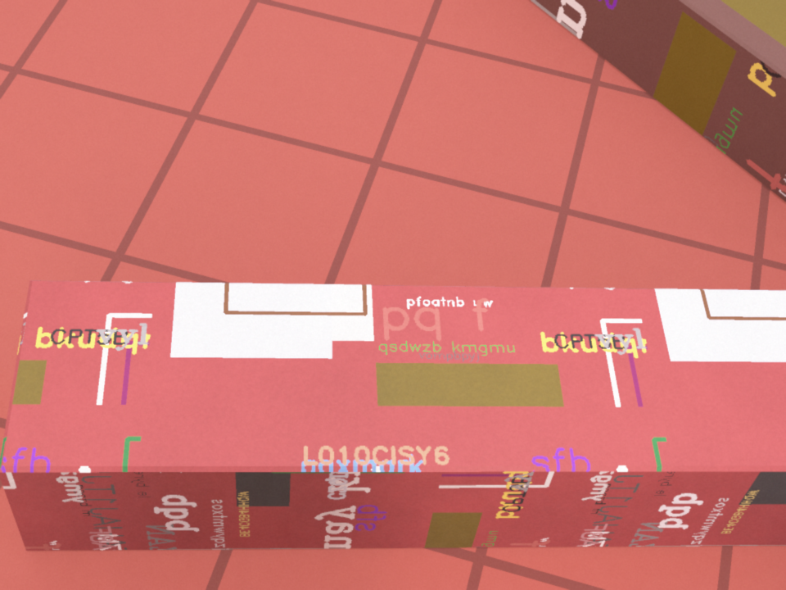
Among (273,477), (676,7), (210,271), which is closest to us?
(273,477)

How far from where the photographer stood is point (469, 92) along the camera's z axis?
0.351 meters

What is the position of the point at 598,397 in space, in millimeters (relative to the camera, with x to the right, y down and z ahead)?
(42, 21, 248)

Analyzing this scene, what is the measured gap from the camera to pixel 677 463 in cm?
24.1

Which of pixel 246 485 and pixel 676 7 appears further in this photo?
pixel 676 7

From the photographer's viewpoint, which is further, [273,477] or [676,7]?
[676,7]

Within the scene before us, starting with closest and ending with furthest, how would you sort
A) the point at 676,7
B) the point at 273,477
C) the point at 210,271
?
the point at 273,477 → the point at 210,271 → the point at 676,7

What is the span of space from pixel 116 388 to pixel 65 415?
1.1 centimetres

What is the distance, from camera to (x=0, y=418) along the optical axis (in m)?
0.274

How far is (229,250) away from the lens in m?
0.309

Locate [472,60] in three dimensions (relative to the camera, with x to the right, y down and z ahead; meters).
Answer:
(0.024, -0.069, 0.359)

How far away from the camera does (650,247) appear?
32.1cm

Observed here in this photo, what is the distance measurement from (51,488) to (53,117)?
0.433ft

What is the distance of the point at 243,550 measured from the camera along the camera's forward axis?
260 millimetres

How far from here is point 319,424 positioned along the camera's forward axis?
0.239 meters

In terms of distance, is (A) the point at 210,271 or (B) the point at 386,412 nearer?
(B) the point at 386,412

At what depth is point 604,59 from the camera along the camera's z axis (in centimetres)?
36.4

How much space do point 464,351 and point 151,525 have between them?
0.073 metres

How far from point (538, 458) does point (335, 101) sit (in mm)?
144

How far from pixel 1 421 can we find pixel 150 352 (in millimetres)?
51

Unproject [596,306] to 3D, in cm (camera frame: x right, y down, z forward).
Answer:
(4.4, 0.3, 26.2)

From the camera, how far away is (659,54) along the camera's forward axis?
34.4 cm

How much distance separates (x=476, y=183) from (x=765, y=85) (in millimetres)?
80
